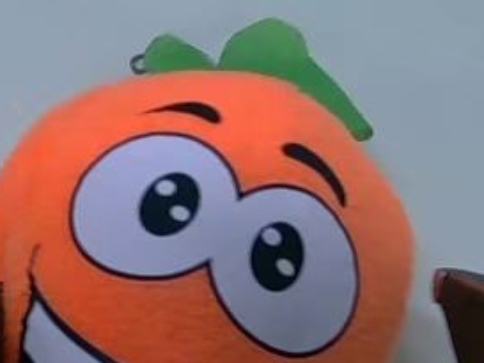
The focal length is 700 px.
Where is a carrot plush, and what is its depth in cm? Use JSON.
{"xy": [195, 243], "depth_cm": 8.4}
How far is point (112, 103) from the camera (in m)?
0.097
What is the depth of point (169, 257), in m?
0.084
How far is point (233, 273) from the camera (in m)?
0.084
